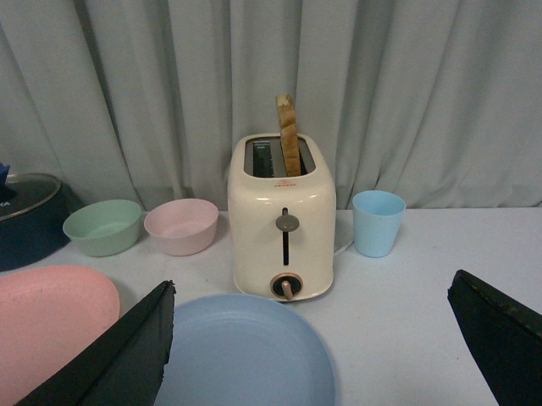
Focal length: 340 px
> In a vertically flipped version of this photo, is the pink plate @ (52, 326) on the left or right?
Left.
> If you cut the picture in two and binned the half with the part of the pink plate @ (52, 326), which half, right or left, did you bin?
Left.
